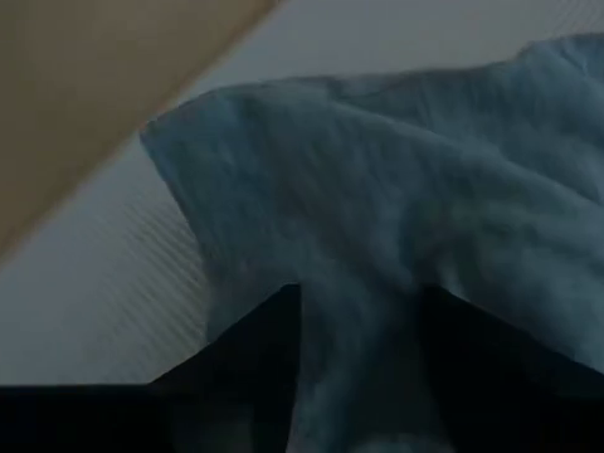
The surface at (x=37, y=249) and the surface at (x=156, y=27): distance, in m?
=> 0.124 metres
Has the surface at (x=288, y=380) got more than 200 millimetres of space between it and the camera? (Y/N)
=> N
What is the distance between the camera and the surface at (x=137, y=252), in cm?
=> 17.7 centimetres
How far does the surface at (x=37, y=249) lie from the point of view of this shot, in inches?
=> 7.8 inches
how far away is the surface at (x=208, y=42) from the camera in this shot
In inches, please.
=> 9.1 inches
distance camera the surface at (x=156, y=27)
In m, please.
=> 0.206 metres
